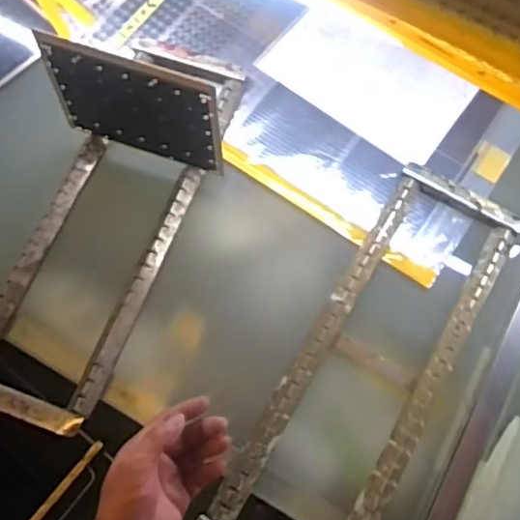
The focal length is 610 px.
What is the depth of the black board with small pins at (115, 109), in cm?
79.0
